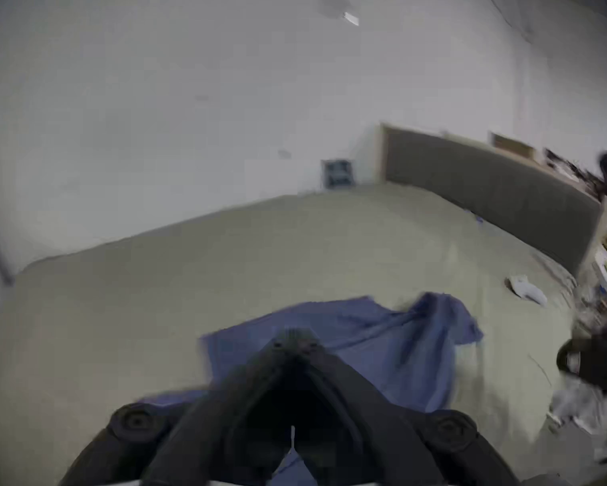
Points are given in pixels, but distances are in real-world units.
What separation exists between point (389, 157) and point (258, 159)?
29.17 inches

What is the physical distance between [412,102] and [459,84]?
788 millimetres

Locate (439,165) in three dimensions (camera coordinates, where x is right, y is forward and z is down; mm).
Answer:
(646, 912, -361)

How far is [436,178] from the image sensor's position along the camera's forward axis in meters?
0.943

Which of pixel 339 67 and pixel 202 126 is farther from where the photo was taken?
pixel 339 67

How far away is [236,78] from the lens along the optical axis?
74.2 centimetres

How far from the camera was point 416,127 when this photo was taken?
1.334 metres

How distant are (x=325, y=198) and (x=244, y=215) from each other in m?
0.392

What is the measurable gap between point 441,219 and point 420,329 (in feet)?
2.050

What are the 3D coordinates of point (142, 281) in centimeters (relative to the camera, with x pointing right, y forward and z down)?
(-45.4, 52.8, 11.1)

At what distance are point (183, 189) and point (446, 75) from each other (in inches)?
80.36

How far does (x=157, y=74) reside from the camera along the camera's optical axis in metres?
0.580

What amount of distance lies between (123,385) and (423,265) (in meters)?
0.779

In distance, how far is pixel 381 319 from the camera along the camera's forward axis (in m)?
0.432

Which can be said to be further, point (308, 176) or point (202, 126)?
point (308, 176)

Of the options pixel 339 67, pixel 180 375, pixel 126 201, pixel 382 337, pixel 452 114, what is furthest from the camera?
pixel 452 114

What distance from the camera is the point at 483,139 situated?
185.1 centimetres

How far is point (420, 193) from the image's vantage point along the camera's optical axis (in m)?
1.052

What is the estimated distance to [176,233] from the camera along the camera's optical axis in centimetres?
78.1

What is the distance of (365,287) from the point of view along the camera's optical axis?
538 millimetres

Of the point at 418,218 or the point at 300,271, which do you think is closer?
the point at 300,271

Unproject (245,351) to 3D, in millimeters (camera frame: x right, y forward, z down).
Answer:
(-103, 369, 196)

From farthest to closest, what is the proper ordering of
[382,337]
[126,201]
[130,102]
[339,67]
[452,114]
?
[452,114] → [339,67] → [126,201] → [130,102] → [382,337]
